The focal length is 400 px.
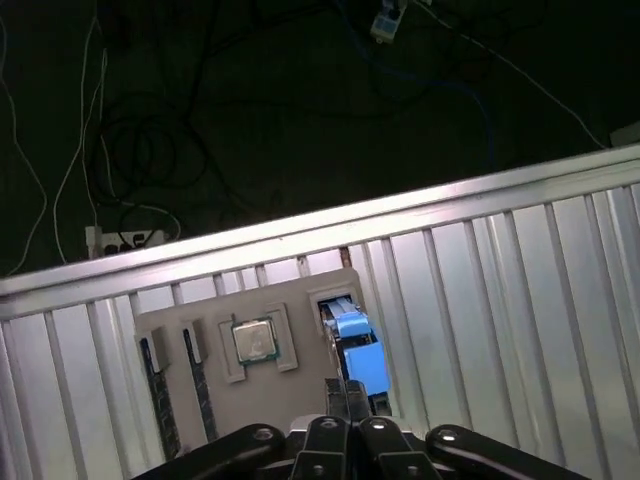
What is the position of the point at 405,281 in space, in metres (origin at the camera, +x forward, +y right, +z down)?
(0.370, 0.080, 0.034)

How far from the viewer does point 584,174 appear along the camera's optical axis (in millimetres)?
376

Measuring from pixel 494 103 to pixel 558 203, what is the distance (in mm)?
990

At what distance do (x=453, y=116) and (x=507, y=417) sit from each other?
1.043 metres

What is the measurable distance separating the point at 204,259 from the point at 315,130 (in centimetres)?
91.6

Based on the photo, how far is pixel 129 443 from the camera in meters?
0.361

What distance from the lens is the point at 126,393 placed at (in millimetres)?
362

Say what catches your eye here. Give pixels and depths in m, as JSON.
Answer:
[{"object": "disk", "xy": [360, 358], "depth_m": 0.208}]

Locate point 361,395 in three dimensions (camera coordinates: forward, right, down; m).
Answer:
(0.144, 0.015, 0.055)

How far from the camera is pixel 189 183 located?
1.194 meters

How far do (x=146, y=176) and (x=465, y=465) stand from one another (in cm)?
125.9

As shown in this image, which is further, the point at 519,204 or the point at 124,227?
the point at 124,227

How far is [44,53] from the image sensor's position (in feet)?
3.931

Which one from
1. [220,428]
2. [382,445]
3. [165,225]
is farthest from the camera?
[165,225]

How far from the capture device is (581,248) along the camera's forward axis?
37.5 centimetres

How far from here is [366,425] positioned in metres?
0.114

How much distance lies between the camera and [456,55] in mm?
1219

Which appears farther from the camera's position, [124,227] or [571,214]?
[124,227]
